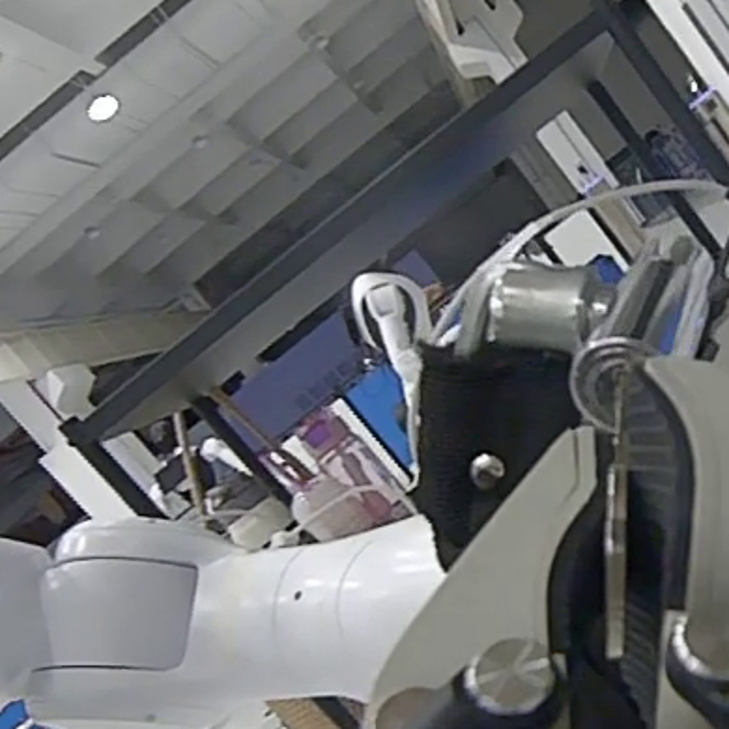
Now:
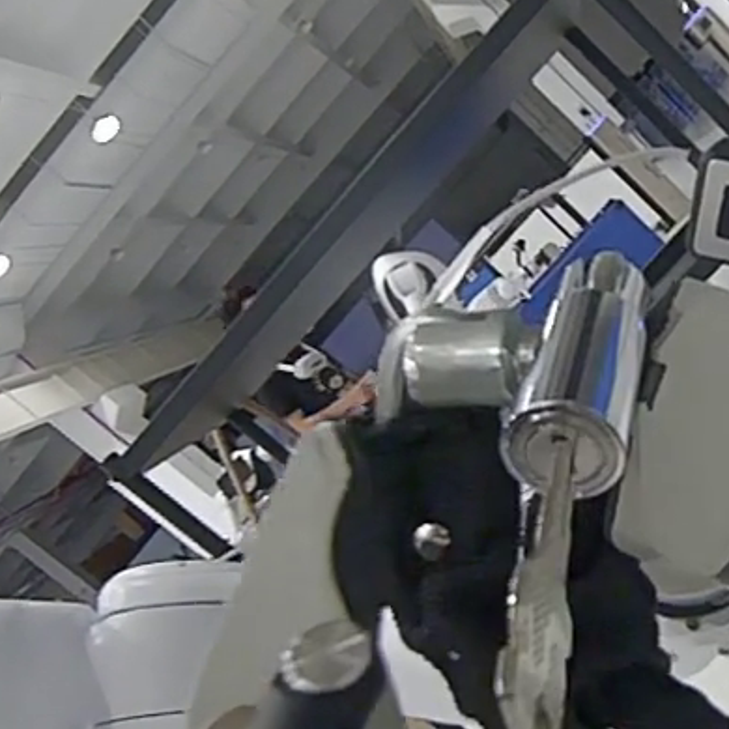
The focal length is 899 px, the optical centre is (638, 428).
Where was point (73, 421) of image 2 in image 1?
[15, 393]
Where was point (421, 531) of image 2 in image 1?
[478, 461]
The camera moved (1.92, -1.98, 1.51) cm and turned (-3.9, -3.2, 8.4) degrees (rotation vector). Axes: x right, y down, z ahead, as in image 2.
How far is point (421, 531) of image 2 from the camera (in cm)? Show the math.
Same point in image 1: (478, 461)
Lens distortion: small
With the camera's turn undone = (478, 461) rotated by (3.9, 3.2, -8.4) degrees = (531, 419)
Shift in y = 419 - 531 = -112 px
Pixels from centre = 419 - 428 = -9 px
Depth = (focal length × move down - pixels from centre × move ahead) / shift = (899 × (-1.98) - (-9) × 1.51) / (-112) = (-1780.02 - (-13.59)) / (-112) = -1766.43 / (-112) = 15.8 cm
